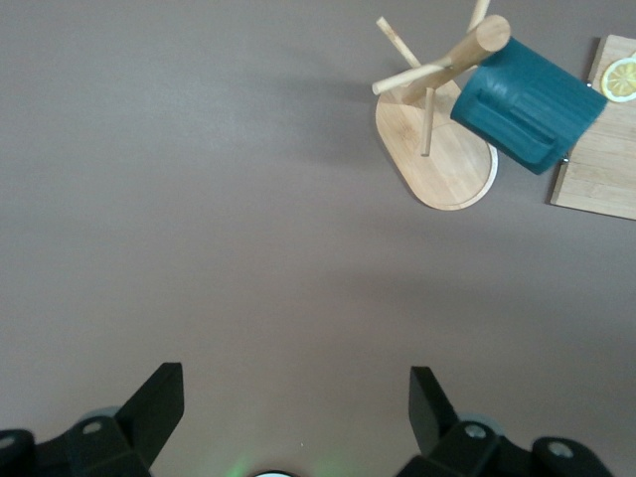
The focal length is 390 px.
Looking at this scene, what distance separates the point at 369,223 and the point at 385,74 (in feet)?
0.714

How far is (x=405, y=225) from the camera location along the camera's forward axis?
1.957 ft

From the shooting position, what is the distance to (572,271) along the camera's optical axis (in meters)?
0.611

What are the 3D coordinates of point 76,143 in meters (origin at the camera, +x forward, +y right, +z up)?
(0.573, -0.368, 0.149)

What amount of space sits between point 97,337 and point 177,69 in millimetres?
449

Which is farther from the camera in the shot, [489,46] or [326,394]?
[326,394]

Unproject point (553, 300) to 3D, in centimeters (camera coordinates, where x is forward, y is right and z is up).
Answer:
(62.0, 37.6, -9.4)

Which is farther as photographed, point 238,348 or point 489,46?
point 238,348

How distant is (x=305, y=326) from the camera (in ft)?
2.073

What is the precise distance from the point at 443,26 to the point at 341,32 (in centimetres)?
14.4

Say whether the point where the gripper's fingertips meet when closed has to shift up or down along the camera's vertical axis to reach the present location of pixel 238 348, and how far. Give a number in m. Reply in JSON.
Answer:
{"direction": "down", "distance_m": 0.114}

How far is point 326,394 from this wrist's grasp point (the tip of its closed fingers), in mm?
531

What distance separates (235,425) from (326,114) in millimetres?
544

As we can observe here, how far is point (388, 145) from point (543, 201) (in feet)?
0.842

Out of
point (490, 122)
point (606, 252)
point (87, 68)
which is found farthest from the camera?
point (606, 252)

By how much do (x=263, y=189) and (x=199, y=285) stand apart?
0.188 m

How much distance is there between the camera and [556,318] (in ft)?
2.057

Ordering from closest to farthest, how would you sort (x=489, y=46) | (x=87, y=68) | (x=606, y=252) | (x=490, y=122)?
1. (x=489, y=46)
2. (x=490, y=122)
3. (x=87, y=68)
4. (x=606, y=252)

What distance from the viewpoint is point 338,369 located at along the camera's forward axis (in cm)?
64.7

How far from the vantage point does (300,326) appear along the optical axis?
63.2 cm

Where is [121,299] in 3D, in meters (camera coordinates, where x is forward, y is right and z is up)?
(0.624, -0.325, -0.093)

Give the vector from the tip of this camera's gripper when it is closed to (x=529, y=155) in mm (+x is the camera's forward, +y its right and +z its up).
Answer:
(140, 176, 132)

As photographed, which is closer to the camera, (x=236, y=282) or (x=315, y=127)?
(x=315, y=127)

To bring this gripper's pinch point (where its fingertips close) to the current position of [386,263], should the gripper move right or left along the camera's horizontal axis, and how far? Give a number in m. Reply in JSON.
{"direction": "right", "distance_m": 0.113}

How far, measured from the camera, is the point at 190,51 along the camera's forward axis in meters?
0.546

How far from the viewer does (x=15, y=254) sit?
1.999 feet

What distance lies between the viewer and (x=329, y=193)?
587 millimetres
